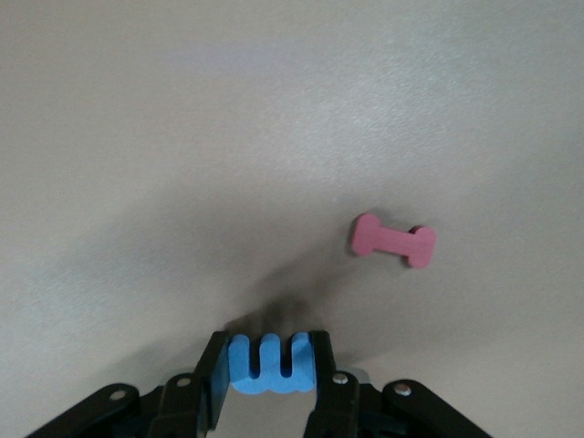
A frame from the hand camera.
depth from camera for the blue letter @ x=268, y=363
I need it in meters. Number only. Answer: 0.144
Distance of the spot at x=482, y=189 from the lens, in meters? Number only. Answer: 0.147
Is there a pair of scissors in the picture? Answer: No, there are no scissors in view.
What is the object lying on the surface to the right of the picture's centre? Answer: A pink bone-shaped piece
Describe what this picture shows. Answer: A black gripper holds a blue, three-pronged piece above a plain pale surface, with a small pink bone-shaped piece lying nearby.
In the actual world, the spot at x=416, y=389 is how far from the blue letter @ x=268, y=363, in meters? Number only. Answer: 0.061
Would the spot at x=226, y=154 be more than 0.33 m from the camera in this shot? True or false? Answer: False.
